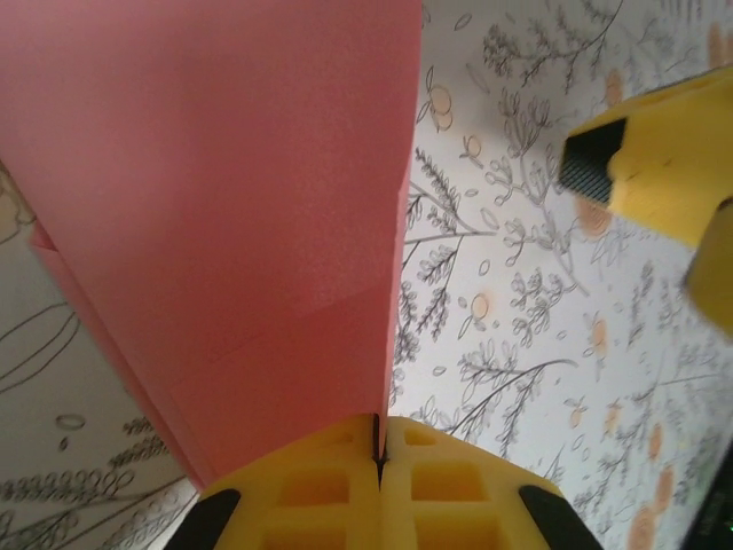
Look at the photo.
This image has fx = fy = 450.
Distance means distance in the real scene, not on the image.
### So how far is point (629, 179) from point (654, 377)? Round it.
19 cm.

### Depth-wise, point (493, 469) or point (302, 234): which comes first?
Point (493, 469).

### Find the distance between point (654, 377) and the camera. Round it.
26 cm.

### How do point (38, 125) and point (328, 424) compare, which is closer to the camera?
Point (38, 125).

### Measure the straight-line distance from point (38, 125) to point (649, 191). Round it.
14 cm.

### what is distance of point (629, 179) to the camera
Round it.
12 cm.

### Can you tell how far point (649, 191) is from the camera? Round it.
12 cm.

